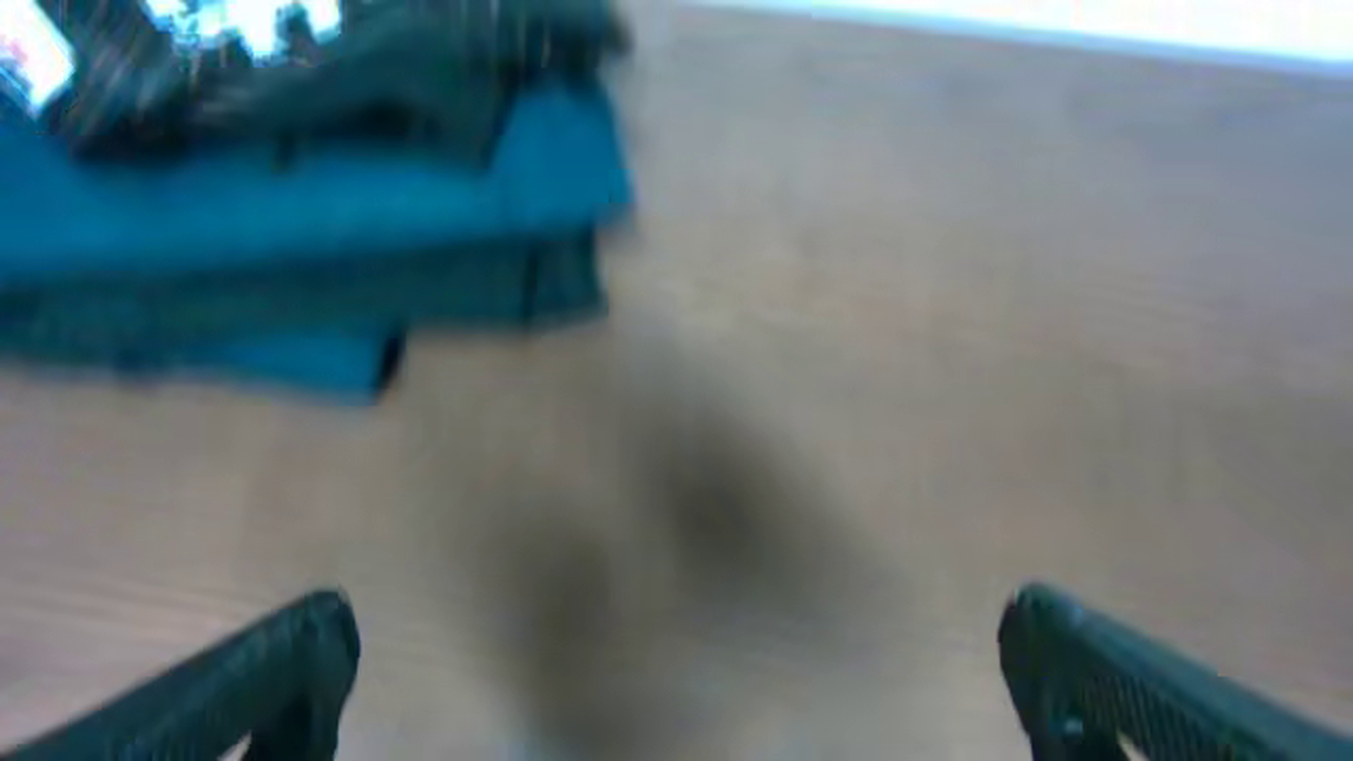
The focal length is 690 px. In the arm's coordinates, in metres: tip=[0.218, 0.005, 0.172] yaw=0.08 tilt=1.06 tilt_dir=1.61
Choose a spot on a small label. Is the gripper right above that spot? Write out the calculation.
Small label: at (34, 49)
Where the gripper would land: below the picture
Offset right in the picture ~ -0.206 m
Offset up in the picture ~ 0.184 m
Picture right, in the arm's axes = (cos(yaw), sin(yaw)) = (cos(0.08), sin(0.08)) = (0.997, 0.080)
Picture up, in the arm's axes = (-sin(yaw), cos(yaw)) = (-0.080, 0.997)
Move = offset right * picture right + offset up * picture up = -0.206 * (0.997, 0.080) + 0.184 * (-0.080, 0.997) = (-0.220, 0.167) m
Goal = tip + move = (0.218, 0.005) + (-0.220, 0.167) = (-0.002, 0.172) m
Length of the move = sqrt((-0.220)**2 + 0.167**2) = 0.276 m
Lined up (within 0.02 m)? 0.276 >= 0.02, so no
